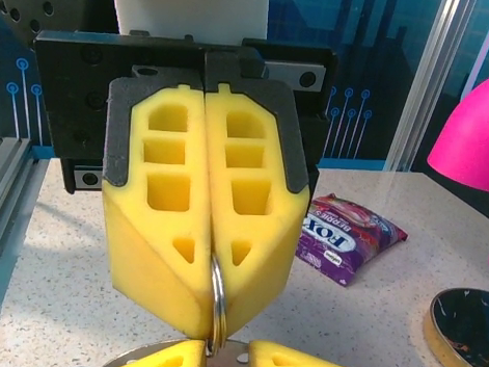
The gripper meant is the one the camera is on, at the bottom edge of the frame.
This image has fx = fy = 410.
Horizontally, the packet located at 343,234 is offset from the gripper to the right.
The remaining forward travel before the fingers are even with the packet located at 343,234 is 37.0cm.
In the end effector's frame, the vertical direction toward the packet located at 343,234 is down.
